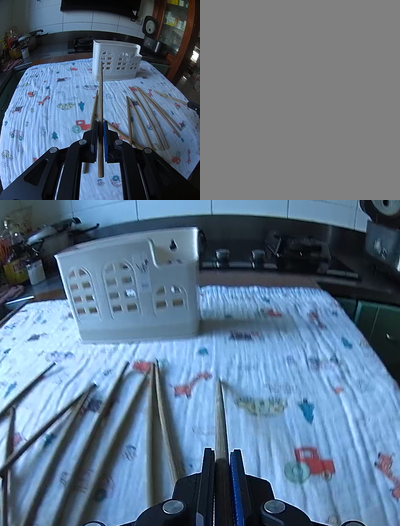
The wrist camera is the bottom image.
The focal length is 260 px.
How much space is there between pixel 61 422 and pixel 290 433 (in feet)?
0.755

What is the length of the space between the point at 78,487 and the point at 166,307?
0.780 ft

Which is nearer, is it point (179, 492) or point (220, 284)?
point (179, 492)

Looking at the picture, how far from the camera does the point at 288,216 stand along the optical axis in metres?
0.973

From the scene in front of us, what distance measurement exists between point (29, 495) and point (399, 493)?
0.324 meters

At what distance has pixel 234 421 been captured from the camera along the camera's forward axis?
0.233m

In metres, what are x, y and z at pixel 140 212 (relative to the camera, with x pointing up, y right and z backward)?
(0.678, -0.272, -1.015)

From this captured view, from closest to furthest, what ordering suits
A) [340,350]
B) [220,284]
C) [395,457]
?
[395,457]
[340,350]
[220,284]

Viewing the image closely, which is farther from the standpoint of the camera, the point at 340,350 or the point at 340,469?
the point at 340,350

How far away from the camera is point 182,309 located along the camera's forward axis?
339 millimetres

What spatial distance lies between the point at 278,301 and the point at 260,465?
339 millimetres

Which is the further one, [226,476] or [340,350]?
[340,350]

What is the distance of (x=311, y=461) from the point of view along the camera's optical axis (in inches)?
7.55

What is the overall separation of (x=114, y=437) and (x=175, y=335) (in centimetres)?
17.8

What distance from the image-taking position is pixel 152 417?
0.789ft

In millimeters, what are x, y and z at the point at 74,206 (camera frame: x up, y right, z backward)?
(760, -607, -983)

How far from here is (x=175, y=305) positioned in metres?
0.335

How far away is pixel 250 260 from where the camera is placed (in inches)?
29.75

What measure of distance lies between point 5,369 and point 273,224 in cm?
107.8

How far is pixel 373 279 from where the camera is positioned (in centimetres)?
68.0

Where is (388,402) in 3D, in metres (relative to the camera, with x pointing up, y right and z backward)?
(-0.039, 0.210, -0.233)

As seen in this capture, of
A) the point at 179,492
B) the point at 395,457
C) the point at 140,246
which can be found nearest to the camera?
the point at 179,492

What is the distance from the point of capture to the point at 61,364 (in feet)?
1.110
